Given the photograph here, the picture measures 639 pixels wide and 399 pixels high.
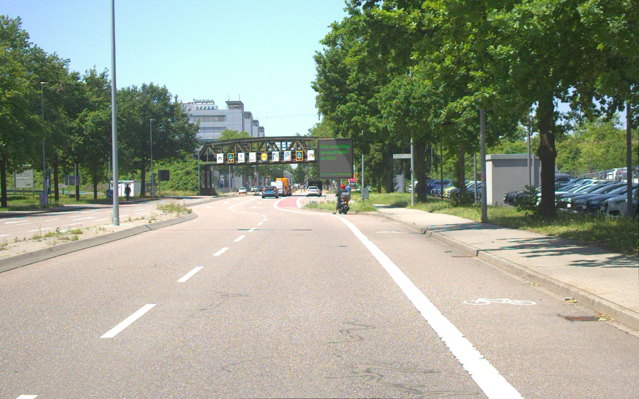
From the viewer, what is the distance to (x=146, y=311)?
43.8ft

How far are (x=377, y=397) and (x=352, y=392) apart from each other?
10.6 inches

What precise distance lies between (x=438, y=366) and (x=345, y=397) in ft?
5.43

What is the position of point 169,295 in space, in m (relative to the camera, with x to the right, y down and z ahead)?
(-1.96, 1.32, 15.14)

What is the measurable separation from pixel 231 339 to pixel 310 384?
8.69ft

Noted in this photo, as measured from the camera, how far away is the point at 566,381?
8909 mm

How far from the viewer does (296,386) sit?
8.71 metres

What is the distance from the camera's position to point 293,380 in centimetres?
893

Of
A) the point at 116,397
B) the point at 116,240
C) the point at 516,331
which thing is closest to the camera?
the point at 116,397

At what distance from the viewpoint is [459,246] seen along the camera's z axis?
27215 millimetres

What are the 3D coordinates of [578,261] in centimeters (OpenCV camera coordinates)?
(451, 114, 1970)

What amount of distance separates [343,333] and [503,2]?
11.3 m

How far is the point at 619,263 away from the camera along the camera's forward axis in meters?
19.3

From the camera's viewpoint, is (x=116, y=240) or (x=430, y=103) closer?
(x=116, y=240)

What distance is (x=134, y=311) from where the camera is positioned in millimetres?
13224

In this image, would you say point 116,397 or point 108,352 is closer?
point 116,397

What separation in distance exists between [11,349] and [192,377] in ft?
7.46

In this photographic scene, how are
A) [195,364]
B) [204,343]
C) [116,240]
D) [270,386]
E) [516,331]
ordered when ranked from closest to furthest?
1. [270,386]
2. [195,364]
3. [204,343]
4. [516,331]
5. [116,240]

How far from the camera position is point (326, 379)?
29.2 ft

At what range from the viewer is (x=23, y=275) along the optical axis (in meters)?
17.9

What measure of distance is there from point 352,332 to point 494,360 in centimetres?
219

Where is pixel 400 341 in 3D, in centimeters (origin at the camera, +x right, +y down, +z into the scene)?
(81, 141, 1108)

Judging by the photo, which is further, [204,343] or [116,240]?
[116,240]
